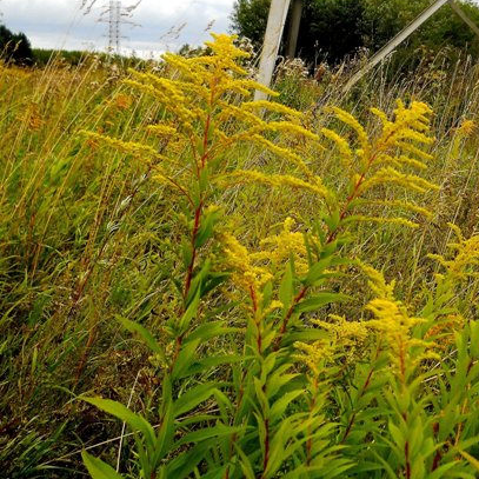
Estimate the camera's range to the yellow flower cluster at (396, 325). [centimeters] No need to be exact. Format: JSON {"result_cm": 91}
